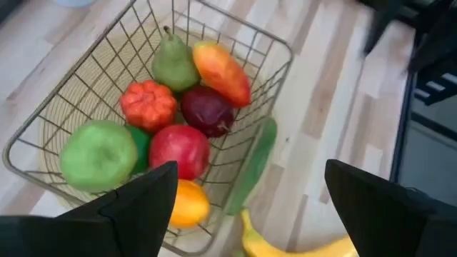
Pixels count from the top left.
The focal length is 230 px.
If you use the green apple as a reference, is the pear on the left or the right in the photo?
Right.
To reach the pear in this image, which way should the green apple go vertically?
Up.
